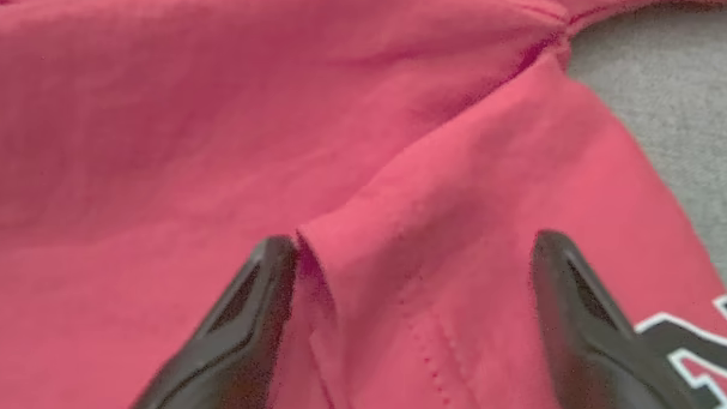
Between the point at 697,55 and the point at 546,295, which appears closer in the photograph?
the point at 546,295

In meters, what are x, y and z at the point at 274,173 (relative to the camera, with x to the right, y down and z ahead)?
(-0.018, -0.006, 0.123)

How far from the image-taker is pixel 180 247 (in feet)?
0.379

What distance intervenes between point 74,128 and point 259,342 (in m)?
0.061

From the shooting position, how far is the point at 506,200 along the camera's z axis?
4.38 inches

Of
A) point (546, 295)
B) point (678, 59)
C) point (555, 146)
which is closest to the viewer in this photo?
point (546, 295)

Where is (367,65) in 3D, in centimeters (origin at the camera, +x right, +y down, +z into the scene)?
(0.1, -3.0, 12.9)

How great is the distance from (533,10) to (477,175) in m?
0.061

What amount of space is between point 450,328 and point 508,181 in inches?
1.33

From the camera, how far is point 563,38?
0.146 m

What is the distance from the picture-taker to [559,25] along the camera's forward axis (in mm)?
144

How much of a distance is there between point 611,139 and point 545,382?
58 millimetres

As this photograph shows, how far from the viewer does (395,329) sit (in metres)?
0.094

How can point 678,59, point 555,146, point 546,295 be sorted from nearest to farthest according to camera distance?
point 546,295
point 555,146
point 678,59

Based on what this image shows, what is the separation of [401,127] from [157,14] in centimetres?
5.3

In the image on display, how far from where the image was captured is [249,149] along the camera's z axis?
0.406ft

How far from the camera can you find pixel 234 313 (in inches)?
3.57

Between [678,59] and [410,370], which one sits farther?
[678,59]

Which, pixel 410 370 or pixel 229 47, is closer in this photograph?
pixel 410 370

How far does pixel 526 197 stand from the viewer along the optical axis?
113mm

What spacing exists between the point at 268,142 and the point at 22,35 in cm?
4.9

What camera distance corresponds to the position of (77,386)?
99mm

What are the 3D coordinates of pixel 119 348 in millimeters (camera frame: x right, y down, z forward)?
(-41, 24, 103)
